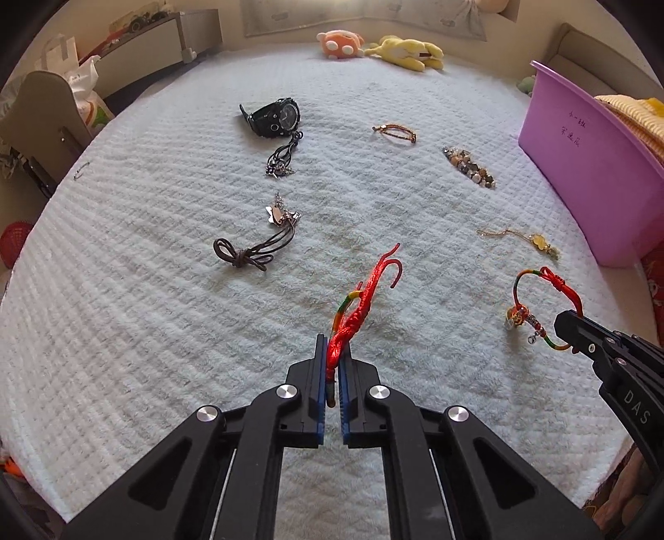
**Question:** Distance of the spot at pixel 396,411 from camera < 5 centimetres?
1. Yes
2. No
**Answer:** 2

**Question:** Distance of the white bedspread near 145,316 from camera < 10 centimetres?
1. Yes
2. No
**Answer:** 2

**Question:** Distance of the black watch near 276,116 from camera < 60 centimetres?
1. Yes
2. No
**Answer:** 1

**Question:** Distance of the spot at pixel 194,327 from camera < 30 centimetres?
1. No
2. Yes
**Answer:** 2

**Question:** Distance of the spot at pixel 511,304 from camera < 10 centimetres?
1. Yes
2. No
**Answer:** 2

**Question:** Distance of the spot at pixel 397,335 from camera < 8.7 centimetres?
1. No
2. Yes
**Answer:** 1

